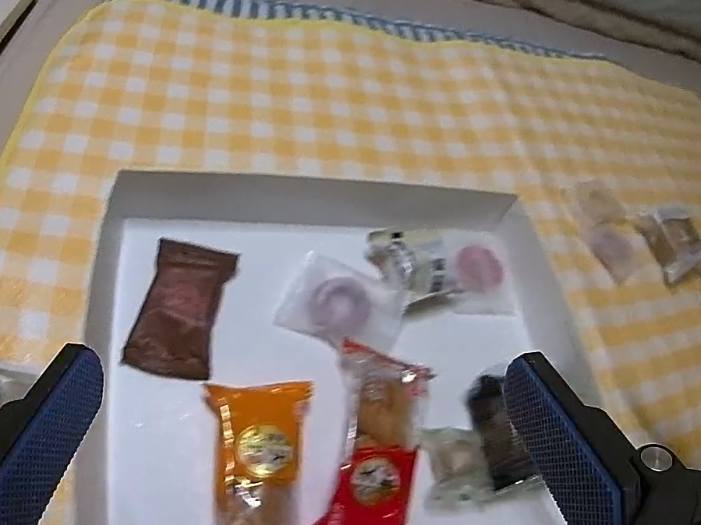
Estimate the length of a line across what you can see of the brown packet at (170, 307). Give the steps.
Real size ≈ 4.8 cm
Endpoints: (144, 301), (214, 319)
Size in pixels = sqrt((214 - 144)^2 + (319 - 301)^2) = 72 px
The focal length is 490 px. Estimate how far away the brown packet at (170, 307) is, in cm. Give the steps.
Depth = focal length * real size / size in pixels = 490 * 4.8 / 72 = 32.7 cm
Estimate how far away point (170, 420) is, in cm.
27.3
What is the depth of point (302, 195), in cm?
37.1
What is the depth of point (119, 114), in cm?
40.1
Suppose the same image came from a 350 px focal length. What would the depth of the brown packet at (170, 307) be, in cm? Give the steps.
Depth = focal length * real size / size in pixels = 350 * 4.8 / 72 = 23.3 cm
